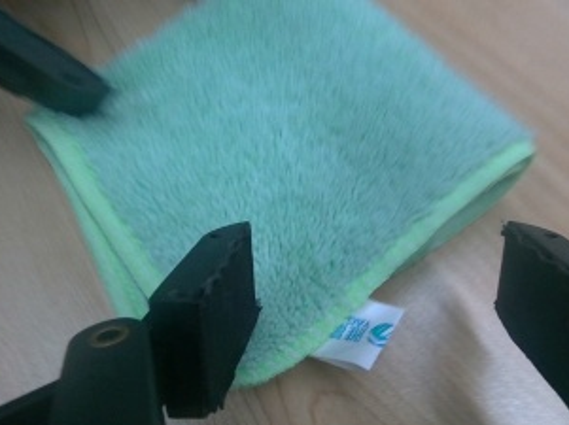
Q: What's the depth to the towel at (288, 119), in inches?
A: About 5 in.
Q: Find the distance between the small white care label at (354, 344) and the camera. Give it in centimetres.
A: About 12 cm.
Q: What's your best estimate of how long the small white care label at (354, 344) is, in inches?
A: About 1 in.
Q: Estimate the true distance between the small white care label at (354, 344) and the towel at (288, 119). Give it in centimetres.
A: About 8 cm.
